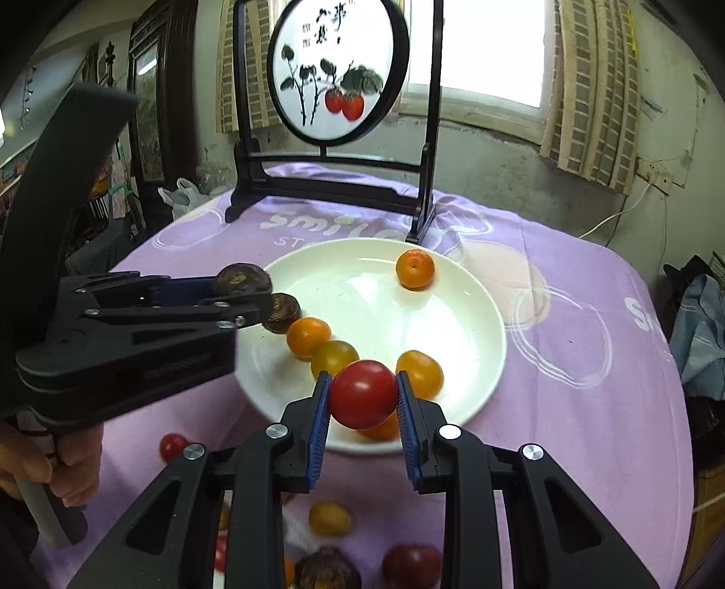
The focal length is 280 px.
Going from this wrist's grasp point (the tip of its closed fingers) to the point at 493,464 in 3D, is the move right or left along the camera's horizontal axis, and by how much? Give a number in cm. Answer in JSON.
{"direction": "right", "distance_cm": 3.4}

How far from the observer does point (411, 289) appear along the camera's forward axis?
316 millimetres

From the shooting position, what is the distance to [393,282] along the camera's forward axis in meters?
0.324

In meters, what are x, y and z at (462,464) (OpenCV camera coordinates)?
(0.025, 0.039, 0.059)

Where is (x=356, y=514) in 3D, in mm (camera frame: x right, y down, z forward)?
(-5, 141, 154)

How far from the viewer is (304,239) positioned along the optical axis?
38.6cm

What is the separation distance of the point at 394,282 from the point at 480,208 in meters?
0.281

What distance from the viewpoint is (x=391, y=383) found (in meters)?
0.107

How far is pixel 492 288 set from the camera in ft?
1.026

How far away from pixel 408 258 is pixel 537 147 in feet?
2.707

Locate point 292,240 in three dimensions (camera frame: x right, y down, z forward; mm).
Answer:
(-102, -98, 383)

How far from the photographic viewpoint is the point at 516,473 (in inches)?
2.29

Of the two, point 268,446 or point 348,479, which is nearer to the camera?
point 268,446

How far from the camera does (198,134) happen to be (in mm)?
1137

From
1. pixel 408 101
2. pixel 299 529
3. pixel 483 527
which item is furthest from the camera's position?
pixel 408 101

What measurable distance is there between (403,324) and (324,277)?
11.0cm

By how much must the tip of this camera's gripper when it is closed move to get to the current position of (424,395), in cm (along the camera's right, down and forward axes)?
(4.3, 2.7, 6.4)

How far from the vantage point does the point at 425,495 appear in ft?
0.535

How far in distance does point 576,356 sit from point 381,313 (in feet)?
0.734

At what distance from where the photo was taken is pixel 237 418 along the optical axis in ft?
0.662

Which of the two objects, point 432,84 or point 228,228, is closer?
point 432,84

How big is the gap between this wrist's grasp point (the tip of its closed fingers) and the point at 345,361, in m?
0.076

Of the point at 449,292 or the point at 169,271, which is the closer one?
the point at 449,292

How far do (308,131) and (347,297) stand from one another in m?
0.301

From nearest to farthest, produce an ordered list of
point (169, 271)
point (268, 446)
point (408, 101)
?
point (268, 446) < point (169, 271) < point (408, 101)

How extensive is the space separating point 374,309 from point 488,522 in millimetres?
257

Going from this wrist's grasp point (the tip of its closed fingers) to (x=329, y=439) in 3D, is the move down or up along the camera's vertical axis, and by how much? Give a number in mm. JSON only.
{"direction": "down", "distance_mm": 49}
